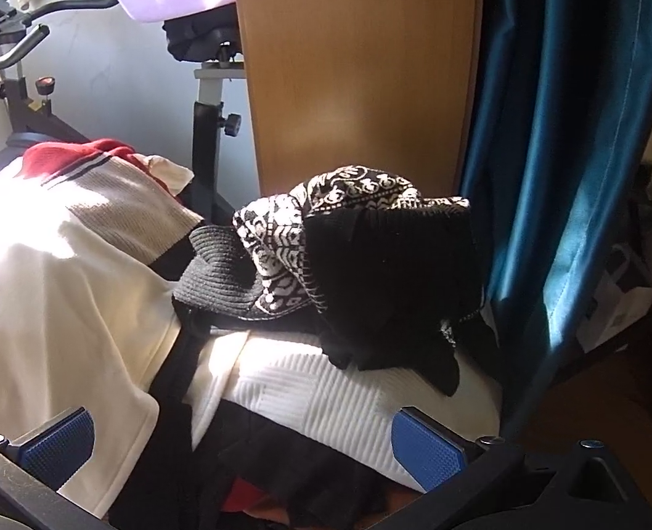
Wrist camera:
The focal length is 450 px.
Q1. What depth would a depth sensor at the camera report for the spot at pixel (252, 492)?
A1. 37.8 cm

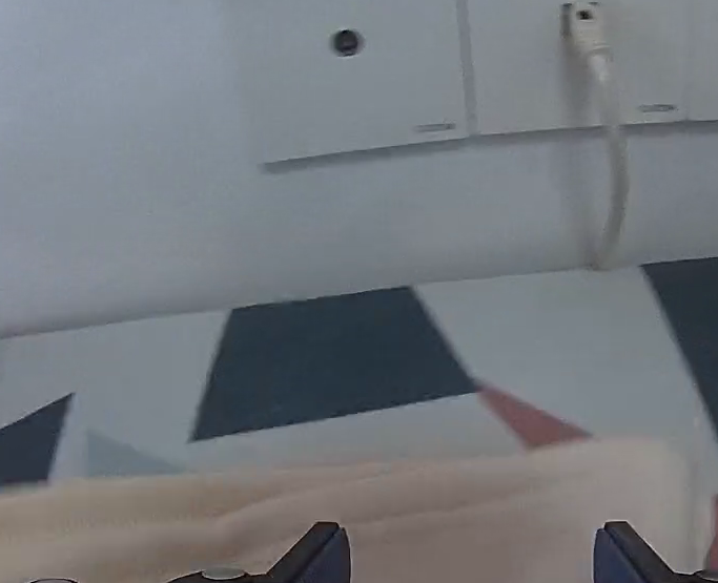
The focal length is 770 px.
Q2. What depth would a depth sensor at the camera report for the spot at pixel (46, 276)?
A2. 34.0 cm

